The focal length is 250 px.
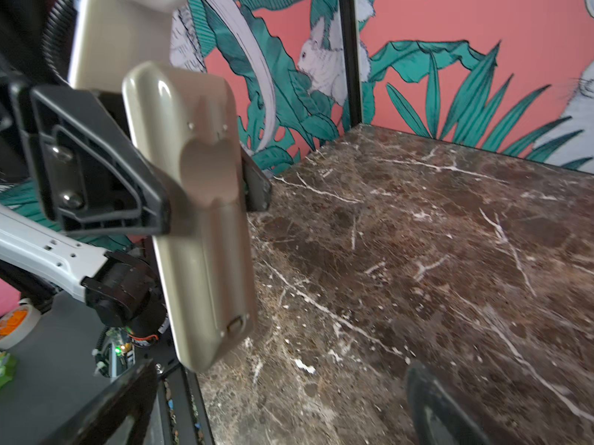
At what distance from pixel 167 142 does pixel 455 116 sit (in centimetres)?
72.3

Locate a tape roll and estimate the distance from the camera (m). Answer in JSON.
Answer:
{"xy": [12, 320], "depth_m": 0.494}

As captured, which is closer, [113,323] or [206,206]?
[206,206]

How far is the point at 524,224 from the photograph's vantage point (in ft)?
1.39

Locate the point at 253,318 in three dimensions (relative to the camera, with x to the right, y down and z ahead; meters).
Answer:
(-0.025, 0.051, 0.137)

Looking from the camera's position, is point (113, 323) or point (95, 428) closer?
point (95, 428)

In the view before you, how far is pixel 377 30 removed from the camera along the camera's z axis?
70.1 centimetres

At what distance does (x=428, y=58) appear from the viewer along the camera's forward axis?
633mm

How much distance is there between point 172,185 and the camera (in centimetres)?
10.1

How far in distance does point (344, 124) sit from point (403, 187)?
1.385 feet

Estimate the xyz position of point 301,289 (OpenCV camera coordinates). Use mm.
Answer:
(6, 108, 426)

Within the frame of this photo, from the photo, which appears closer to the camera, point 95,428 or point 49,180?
point 95,428

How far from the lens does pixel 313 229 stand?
0.53 metres

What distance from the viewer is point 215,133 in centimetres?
11.0

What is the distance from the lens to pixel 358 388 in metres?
0.30

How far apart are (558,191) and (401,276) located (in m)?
0.31

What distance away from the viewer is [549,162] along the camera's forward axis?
538 millimetres

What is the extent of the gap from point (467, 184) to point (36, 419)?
32.97 inches
